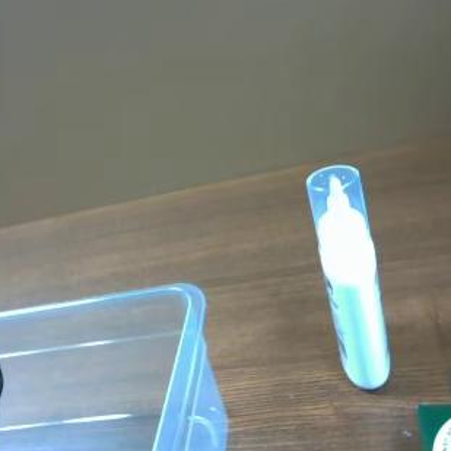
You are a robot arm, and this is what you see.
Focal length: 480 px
Question: To reach the container at column 108, row 378, which way would the small bottle need to slide across the image, right or left?
Answer: left

Question: Does the small bottle measure under 16 millimetres across? Reply YES or NO.
Answer: NO

Question: Up or down in the image: which way must the small bottle move to reach the container at column 108, row 378?
Answer: down

